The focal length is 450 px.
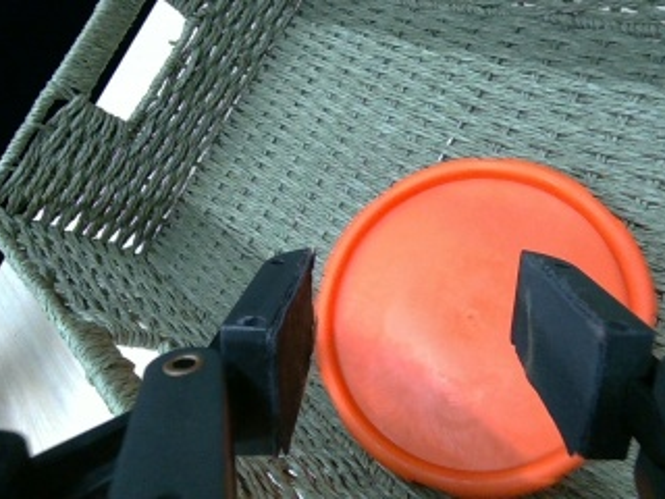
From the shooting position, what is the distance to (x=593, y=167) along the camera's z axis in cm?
20.5

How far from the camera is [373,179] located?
272mm

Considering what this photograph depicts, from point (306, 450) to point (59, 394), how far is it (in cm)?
28.6

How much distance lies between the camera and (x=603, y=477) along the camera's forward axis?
0.168 m

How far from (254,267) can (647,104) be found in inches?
9.37

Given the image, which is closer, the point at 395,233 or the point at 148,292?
the point at 395,233

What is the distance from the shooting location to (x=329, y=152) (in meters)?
0.298

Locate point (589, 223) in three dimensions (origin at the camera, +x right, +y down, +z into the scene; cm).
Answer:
(10.9, -1.1, 18.2)

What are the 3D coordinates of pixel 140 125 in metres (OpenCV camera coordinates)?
(-0.130, -0.084, 0.318)

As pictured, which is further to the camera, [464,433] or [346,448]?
[346,448]

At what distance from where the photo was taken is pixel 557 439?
169 mm

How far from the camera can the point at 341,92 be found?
0.308 metres

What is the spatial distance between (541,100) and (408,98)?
0.080 meters

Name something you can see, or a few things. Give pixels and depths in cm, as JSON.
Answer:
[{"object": "orange disc", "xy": [481, 321], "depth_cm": 19.8}]

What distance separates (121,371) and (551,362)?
0.152 m

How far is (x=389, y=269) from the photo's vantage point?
0.225 metres

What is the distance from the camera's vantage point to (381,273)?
226mm

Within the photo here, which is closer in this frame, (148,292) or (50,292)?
(50,292)
